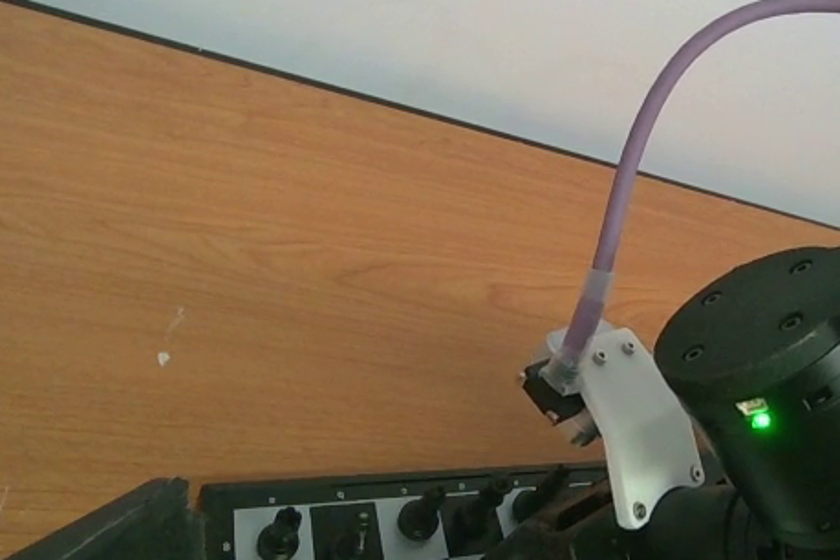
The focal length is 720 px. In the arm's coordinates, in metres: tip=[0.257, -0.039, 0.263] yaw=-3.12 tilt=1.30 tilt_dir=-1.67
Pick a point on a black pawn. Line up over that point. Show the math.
Black pawn: at (279, 542)
Spot straight below the gripper: below the picture
Offset right in the picture ~ -0.018 m
Offset up in the picture ~ 0.099 m
Picture right, in the arm's axes = (cos(yaw), sin(yaw)) = (cos(-3.12), sin(-3.12)) = (-1.000, -0.022)
Picture up, in the arm's axes = (-sin(yaw), cos(yaw)) = (0.022, -1.000)
Move = offset right * picture right + offset up * picture up = -0.018 * (-1.000, -0.022) + 0.099 * (0.022, -1.000) = (0.020, -0.099) m
New position = tip + move = (0.257, -0.039) + (0.020, -0.099) = (0.277, -0.138) m
Distance to move = sqrt(0.020**2 + (-0.099)**2) = 0.101 m
Lined up before moving (within 0.02 m)? 0.101 >= 0.02, so no
